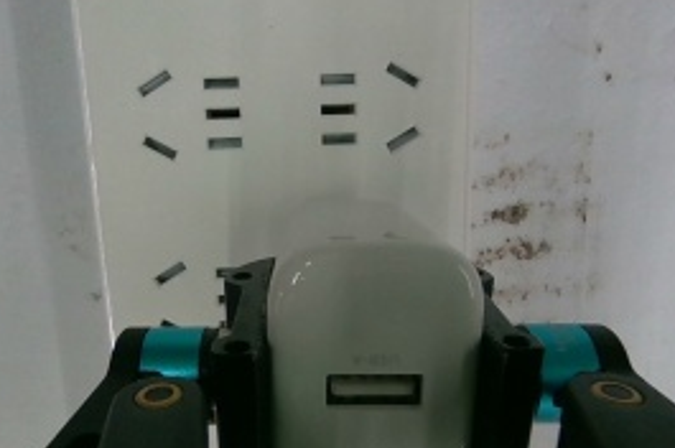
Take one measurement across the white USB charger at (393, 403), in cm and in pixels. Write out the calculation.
Real size ≈ 2.9 cm
Edges: (273, 403), (472, 403)
Size in the image = 472 - 273 = 199 px
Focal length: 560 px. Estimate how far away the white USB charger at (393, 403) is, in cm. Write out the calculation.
Depth = focal length × real size / size in the image = 560 × 2.9 / 199 = 8.2 cm
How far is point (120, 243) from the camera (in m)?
0.13
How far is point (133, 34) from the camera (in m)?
0.12
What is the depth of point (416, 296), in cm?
7.6
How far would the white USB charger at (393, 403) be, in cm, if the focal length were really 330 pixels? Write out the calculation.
Depth = focal length × real size / size in the image = 330 × 2.9 / 199 = 4.8 cm
